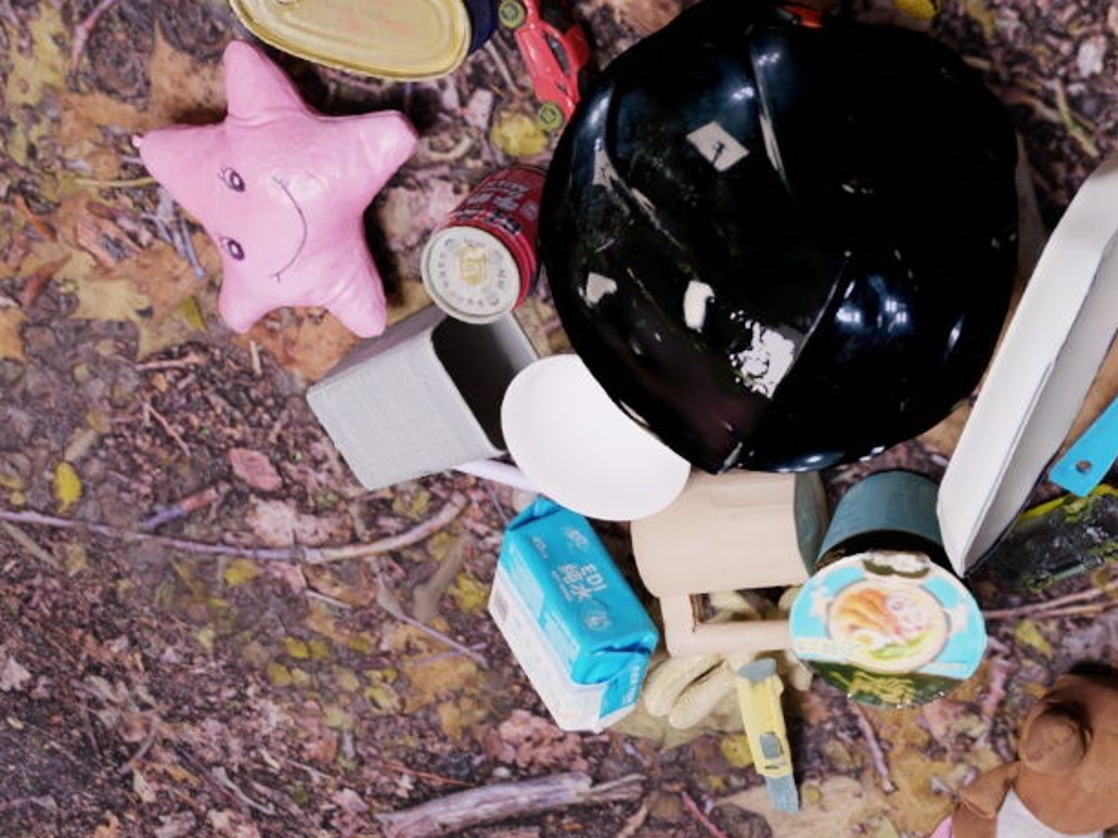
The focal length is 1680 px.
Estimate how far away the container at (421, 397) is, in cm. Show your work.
Endpoints: (337, 449), (531, 342)
Physical size ~ 13.9 cm
Apparent size = sqrt((531 - 337)**2 + (449 - 342)**2) = 222 px
Distance from the camera = focal length * physical size / apparent size = 1680 * 13.9 / 222 = 105.2 cm
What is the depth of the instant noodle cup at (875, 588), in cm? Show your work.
Endpoints: (887, 470), (887, 708)
Physical size ~ 14.2 cm
Apparent size = 708 - 470 = 238 px
Distance from the camera = focal length * physical size / apparent size = 1680 * 14.2 / 238 = 100.2 cm
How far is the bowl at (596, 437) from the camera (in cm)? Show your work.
Endpoints: (516, 373), (660, 512)
Physical size ~ 12.0 cm
Apparent size = sqrt((660 - 516)**2 + (512 - 373)**2) = 200 px
Distance from the camera = focal length * physical size / apparent size = 1680 * 12.0 / 200 = 100.8 cm
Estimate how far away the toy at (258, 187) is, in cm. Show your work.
Endpoints: (241, 39), (241, 333)
Physical size ~ 17.9 cm
Apparent size = 333 - 39 = 294 px
Distance from the camera = focal length * physical size / apparent size = 1680 * 17.9 / 294 = 102.3 cm
